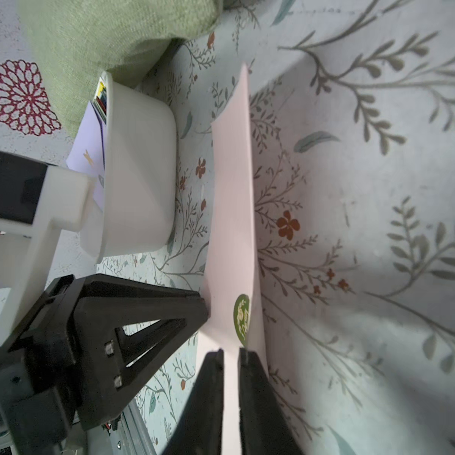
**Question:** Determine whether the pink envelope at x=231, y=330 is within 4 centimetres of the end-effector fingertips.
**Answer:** no

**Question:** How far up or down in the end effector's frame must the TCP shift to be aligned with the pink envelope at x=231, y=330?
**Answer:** 3.1 centimetres down

